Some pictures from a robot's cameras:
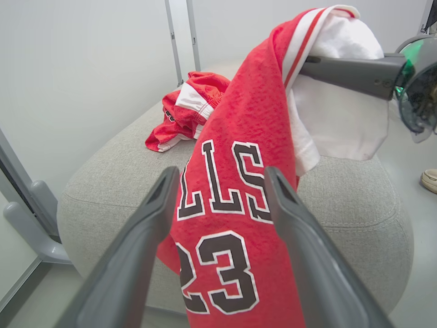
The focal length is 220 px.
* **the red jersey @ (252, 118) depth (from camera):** 16.1 cm
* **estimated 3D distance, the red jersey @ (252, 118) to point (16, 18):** 65.8 cm
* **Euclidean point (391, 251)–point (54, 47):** 83.3 cm
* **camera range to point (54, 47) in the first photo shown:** 58.7 cm
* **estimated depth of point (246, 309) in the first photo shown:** 17.5 cm
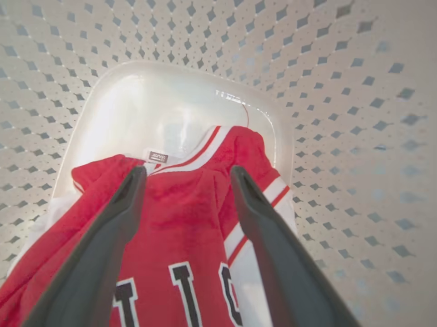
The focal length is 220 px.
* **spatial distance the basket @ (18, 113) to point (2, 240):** 7.8 cm
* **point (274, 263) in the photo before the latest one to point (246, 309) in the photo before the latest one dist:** 4.6 cm
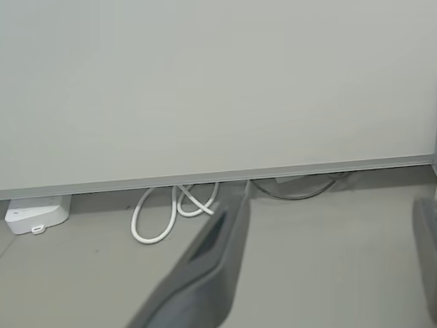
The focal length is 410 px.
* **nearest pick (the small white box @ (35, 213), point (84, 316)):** point (84, 316)
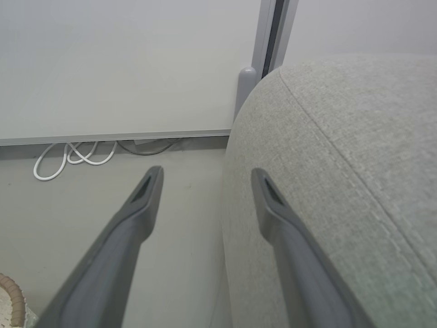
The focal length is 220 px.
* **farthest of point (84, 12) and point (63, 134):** point (63, 134)
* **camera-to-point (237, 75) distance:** 49.5 cm
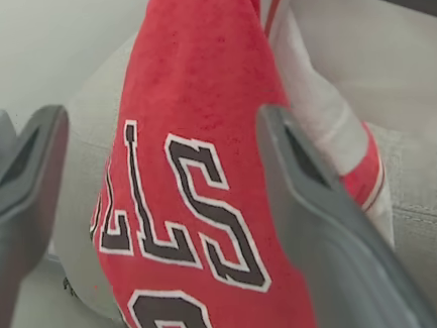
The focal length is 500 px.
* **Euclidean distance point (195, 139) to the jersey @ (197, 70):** 2.5 cm
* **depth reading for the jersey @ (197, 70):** 16.3 cm
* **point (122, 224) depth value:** 20.3 cm
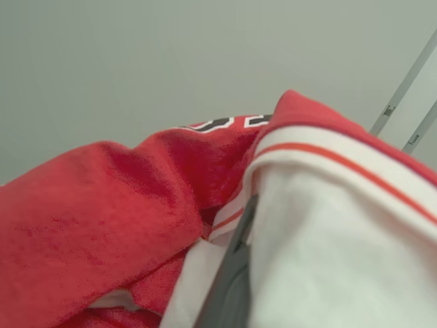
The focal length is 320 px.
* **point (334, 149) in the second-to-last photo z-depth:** 17.3 cm
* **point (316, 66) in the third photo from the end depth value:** 20.4 cm
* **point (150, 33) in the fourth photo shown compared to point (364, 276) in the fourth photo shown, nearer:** point (364, 276) in the fourth photo shown
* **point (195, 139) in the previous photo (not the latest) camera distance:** 17.5 cm
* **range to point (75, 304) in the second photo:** 5.1 cm
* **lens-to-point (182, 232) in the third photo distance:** 71.1 cm
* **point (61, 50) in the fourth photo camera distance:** 40.0 cm
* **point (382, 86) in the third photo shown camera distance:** 54.9 cm
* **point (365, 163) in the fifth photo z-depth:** 17.9 cm
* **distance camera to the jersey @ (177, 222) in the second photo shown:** 14.5 cm
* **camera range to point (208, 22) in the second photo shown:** 12.9 cm
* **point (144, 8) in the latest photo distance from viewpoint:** 52.3 cm
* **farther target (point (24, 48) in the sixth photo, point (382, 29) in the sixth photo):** point (382, 29) in the sixth photo
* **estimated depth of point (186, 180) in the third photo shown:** 70.7 cm
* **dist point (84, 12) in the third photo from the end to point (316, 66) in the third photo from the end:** 40.4 cm
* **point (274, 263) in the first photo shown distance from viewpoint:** 16.3 cm
